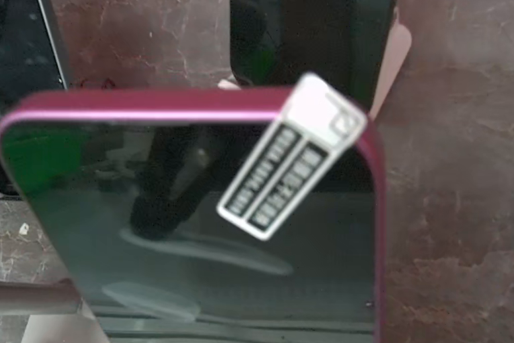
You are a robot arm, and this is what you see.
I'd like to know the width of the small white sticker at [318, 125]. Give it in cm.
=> 1.1 centimetres
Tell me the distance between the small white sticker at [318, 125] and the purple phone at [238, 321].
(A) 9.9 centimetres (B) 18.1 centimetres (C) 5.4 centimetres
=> C
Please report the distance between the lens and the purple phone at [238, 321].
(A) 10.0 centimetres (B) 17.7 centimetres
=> A
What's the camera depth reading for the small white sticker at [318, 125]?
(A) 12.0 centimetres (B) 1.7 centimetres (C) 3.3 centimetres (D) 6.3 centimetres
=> D
